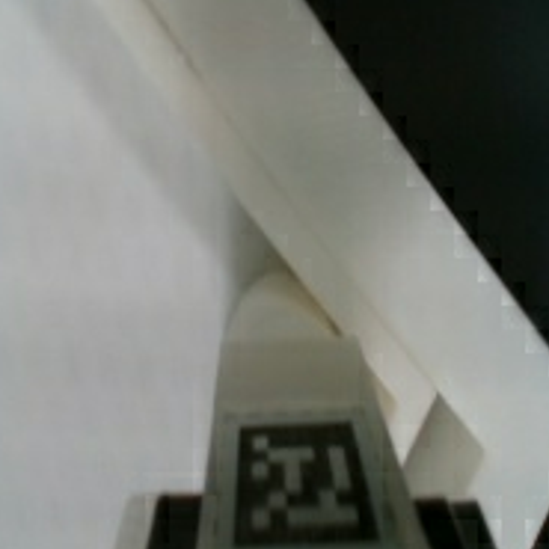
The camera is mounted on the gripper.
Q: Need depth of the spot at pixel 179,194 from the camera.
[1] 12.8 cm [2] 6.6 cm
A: [1] 12.8 cm
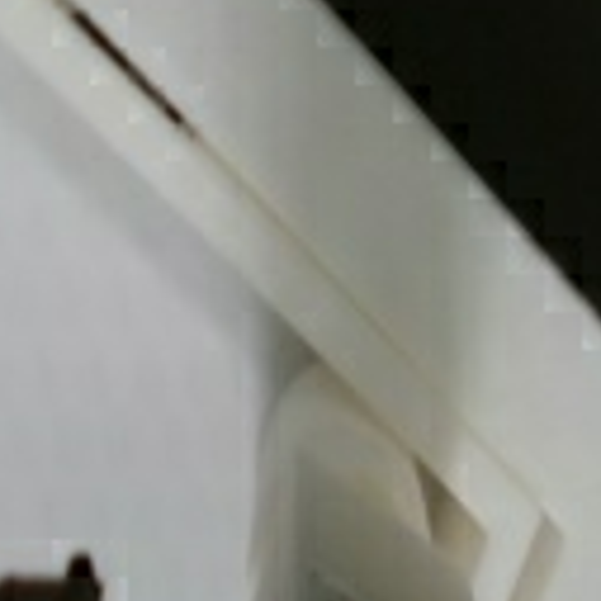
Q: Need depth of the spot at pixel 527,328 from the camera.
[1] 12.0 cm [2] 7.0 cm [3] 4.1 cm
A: [1] 12.0 cm
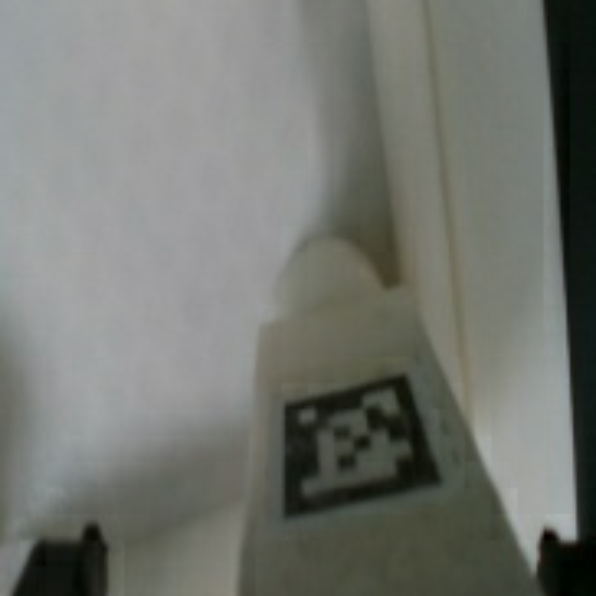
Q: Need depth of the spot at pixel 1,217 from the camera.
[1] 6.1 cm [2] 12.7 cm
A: [2] 12.7 cm
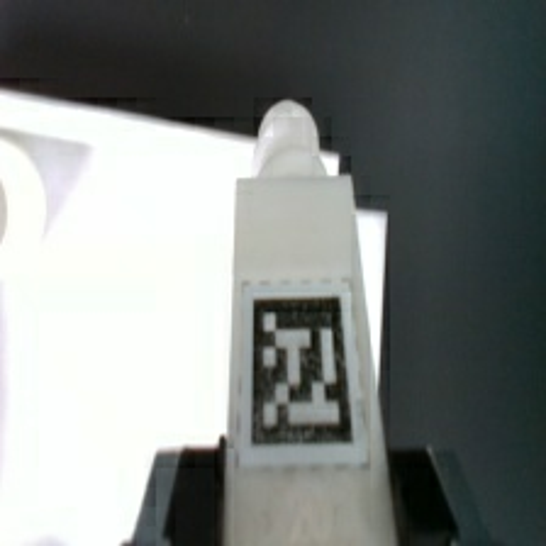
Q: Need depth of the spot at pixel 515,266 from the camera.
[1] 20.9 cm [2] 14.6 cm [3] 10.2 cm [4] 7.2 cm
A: [1] 20.9 cm
